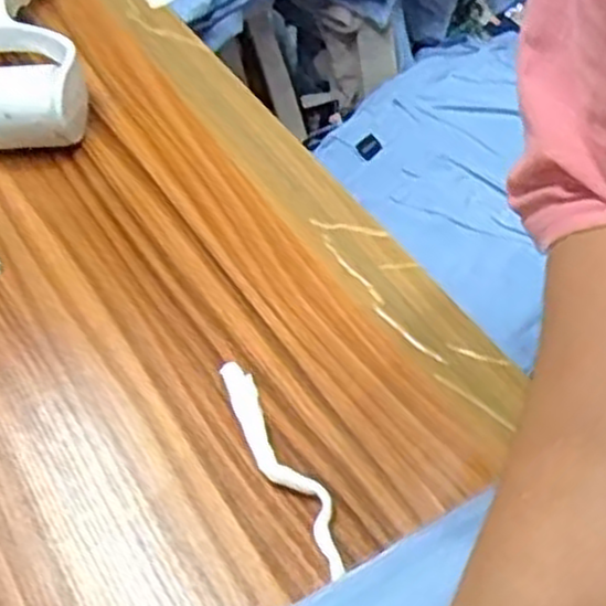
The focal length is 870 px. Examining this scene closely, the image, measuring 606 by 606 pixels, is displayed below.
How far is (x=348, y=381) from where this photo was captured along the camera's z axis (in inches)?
14.65

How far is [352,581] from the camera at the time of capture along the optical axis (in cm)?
26.2

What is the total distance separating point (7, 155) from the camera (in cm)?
46.9

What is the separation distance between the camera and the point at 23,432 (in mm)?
367

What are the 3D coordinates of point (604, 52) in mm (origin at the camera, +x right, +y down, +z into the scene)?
(92, -76, 260)

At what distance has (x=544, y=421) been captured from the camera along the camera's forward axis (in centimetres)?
24.8

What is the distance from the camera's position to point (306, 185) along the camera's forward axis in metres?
0.449

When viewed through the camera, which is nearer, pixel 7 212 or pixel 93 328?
pixel 93 328

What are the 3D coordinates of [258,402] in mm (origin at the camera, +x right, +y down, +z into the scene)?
(-18, 41, 363)

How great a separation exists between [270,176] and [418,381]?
0.485 ft

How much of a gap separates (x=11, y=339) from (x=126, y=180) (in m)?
0.111

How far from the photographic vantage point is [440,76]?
3.488 ft

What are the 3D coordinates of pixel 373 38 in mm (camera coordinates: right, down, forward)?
(90, -330, 1080)

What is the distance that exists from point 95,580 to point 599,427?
0.194 meters

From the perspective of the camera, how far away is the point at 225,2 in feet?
2.866

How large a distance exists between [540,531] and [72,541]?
0.193 m

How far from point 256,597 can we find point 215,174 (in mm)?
230

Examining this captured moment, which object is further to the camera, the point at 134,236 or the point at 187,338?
the point at 134,236

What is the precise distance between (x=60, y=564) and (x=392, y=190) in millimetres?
703

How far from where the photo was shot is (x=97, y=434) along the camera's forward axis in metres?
0.365
